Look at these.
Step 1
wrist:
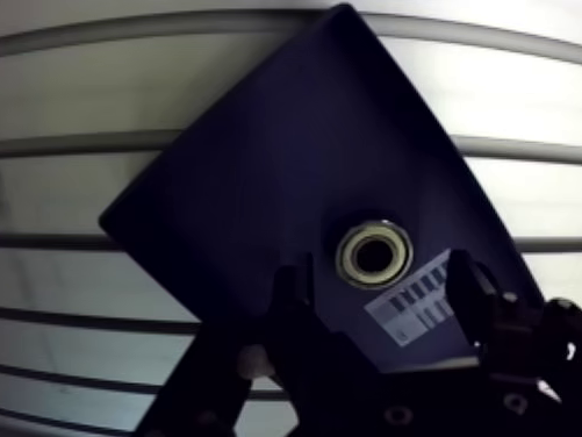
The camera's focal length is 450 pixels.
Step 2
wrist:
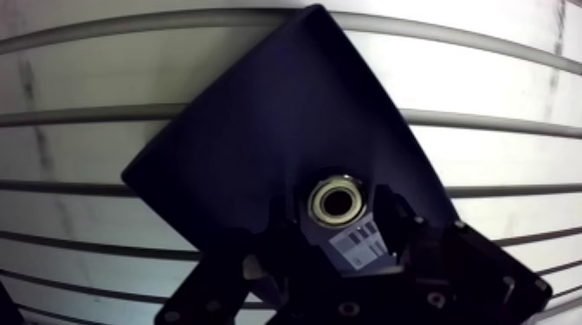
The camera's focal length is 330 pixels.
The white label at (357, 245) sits 20.6 centimeters from the camera.
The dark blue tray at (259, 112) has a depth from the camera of 17.0 centimeters.
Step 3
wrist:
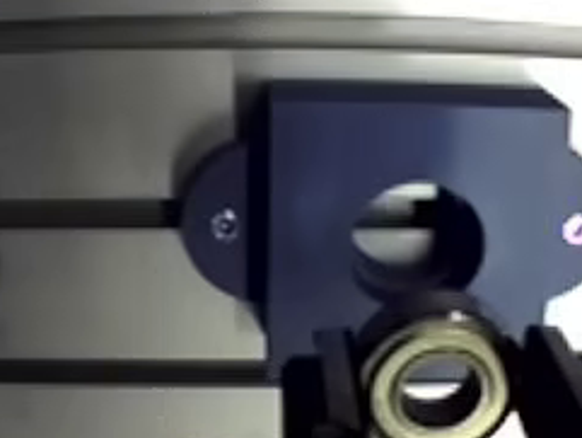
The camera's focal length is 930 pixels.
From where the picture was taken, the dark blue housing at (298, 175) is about 22.4 centimeters away.
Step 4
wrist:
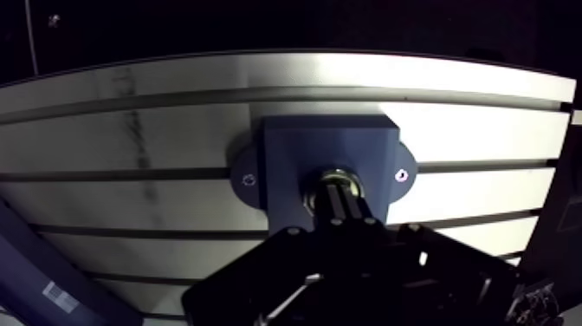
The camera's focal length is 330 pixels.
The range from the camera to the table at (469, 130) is 20.0 centimeters.
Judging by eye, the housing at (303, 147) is 17.7 centimeters from the camera.
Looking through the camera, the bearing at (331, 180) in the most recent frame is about 17.7 centimeters away.
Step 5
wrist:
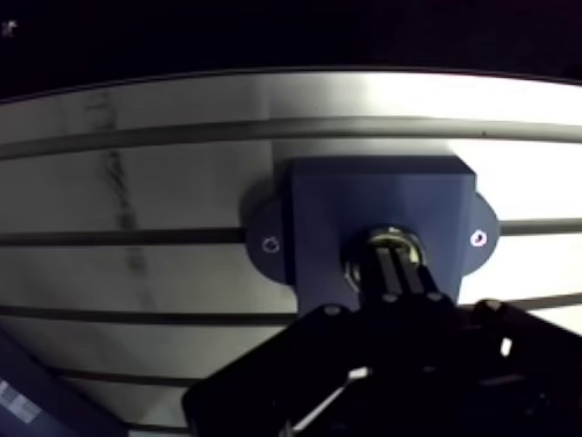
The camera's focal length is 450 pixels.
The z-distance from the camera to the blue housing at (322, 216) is 17.6 centimeters.
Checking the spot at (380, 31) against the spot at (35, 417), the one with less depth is the spot at (380, 31).
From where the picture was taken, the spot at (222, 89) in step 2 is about 16.5 centimeters away.
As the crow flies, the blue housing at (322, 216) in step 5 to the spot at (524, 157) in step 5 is 10.2 centimeters.
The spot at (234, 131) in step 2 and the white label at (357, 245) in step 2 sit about 10.6 centimeters from each other.
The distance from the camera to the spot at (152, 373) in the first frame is 24.1 centimeters.
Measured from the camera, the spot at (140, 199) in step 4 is 21.8 centimeters away.
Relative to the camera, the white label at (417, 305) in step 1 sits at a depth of 21.2 centimeters.
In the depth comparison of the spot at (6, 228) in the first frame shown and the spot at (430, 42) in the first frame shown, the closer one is the spot at (430, 42) in the first frame shown.
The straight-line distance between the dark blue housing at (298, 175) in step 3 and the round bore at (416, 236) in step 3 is 4.8 centimeters.
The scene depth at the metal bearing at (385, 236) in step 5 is 17.4 centimeters.
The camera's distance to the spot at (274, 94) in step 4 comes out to 19.4 centimeters.
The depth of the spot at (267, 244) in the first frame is 19.8 centimeters.
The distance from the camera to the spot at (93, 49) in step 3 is 23.6 centimeters.
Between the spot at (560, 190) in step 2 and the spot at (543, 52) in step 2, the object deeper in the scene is the spot at (560, 190) in step 2.
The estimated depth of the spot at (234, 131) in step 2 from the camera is 17.3 centimeters.
